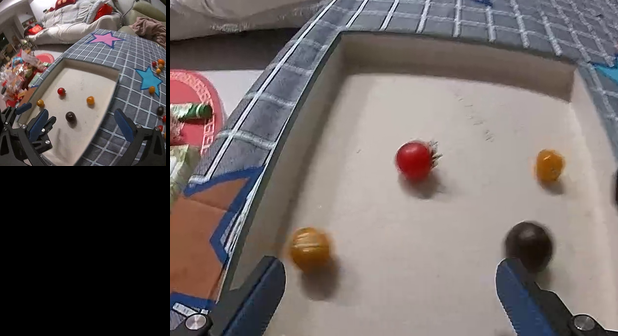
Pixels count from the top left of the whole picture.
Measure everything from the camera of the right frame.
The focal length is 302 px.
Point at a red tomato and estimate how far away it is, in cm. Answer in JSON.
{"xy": [414, 159], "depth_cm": 16.8}
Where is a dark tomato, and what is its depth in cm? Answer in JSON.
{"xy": [528, 245], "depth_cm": 13.3}
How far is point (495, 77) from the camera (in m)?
0.236
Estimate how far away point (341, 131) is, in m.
0.207
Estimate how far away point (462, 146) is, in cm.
19.6
